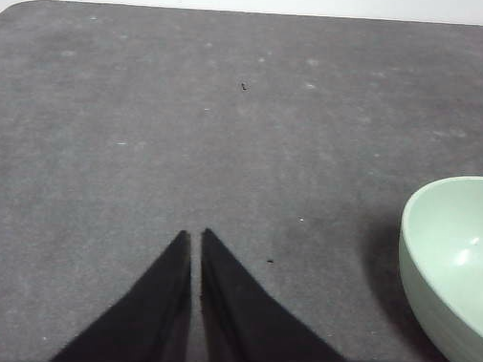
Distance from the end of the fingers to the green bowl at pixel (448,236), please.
The green bowl at pixel (448,236) is 210mm away.

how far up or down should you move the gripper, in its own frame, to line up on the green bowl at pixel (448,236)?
Go 78mm down.

